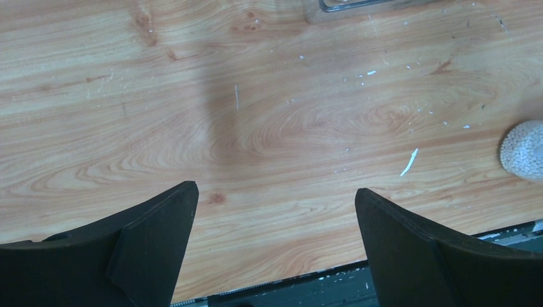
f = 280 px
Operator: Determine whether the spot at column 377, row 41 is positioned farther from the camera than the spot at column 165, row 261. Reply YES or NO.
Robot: YES
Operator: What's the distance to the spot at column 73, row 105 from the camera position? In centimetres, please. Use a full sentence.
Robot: Relative to the camera, the spot at column 73, row 105 sits at a depth of 24.6 cm.
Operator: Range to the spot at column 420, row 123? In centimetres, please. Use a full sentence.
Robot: In camera coordinates, the spot at column 420, row 123 has a depth of 28.7 cm.
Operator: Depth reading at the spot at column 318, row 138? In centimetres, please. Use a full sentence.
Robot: Along the camera's viewing axis, the spot at column 318, row 138 is 27.9 cm out.
